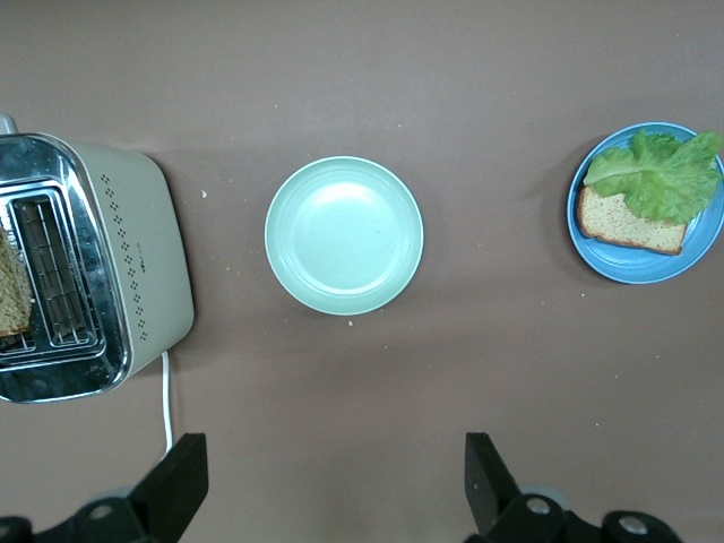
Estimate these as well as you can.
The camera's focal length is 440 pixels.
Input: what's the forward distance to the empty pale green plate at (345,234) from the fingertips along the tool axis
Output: 406 mm
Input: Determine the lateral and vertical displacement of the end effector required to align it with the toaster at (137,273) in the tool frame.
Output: left: 221 mm / up: 41 mm
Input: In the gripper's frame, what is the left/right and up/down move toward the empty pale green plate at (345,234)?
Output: left: 16 mm / up: 80 mm
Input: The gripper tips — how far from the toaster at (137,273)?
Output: 360 mm
